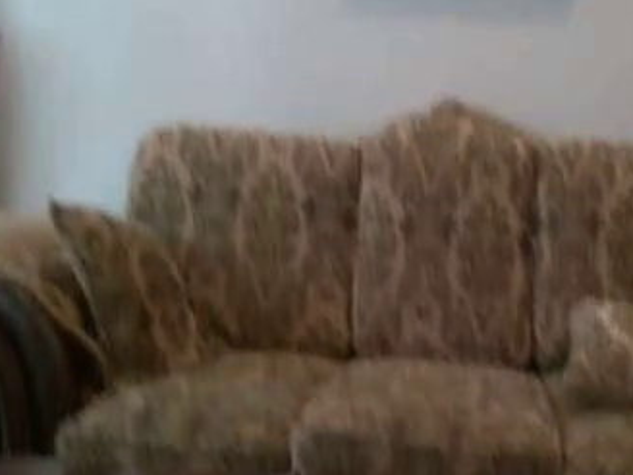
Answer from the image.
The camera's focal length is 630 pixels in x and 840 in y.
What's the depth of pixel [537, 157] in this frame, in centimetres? Roughly 184.8 cm.
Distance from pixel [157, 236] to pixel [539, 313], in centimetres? Estimated: 116.9 cm.
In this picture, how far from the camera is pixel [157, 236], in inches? I'd estimate 79.7 in.
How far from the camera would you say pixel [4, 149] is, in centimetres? Roughly 257.7 cm.
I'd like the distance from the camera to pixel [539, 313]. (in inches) Estimated at 68.7 in.
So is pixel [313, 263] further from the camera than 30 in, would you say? yes
